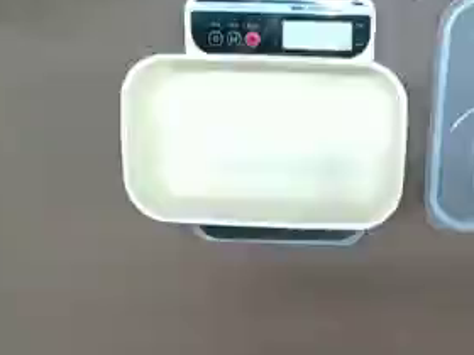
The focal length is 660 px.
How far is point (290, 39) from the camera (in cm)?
51.0
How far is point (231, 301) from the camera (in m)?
0.59
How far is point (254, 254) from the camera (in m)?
0.57
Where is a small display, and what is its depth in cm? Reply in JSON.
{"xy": [302, 34], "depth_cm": 50.9}
